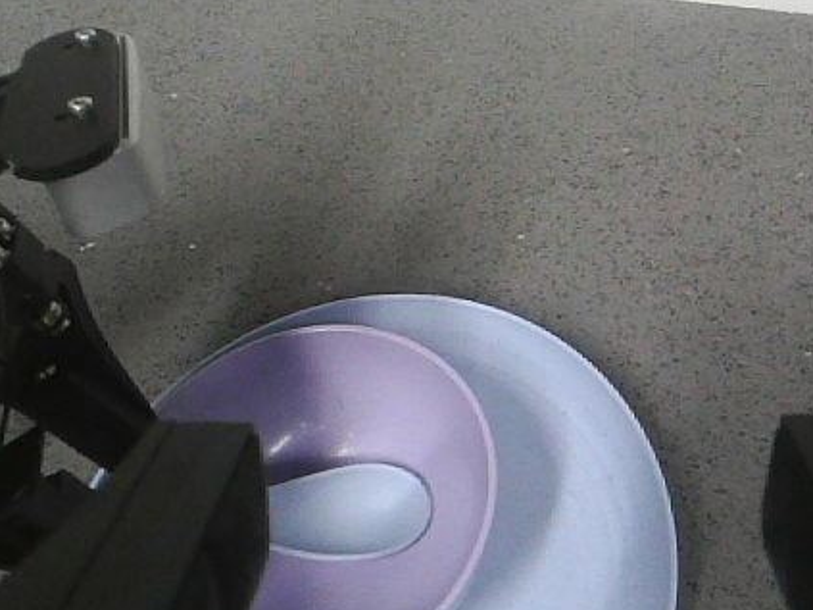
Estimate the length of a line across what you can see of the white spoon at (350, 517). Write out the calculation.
Physical span ≈ 3.5 cm
Endpoints: (348, 466), (352, 559)
Span in the image = √((352 - 348)² + (559 - 466)²) = 93 px
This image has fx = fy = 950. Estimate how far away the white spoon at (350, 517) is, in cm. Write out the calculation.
Distance = focal length × physical span / span in the image = 950 × 3.5 / 93 = 35.8 cm
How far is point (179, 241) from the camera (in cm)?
48.7
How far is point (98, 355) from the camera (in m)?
0.289
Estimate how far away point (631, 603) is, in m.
0.336
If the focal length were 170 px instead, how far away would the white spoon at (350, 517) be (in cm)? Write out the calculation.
Distance = focal length × physical span / span in the image = 170 × 3.5 / 93 = 6.4 cm
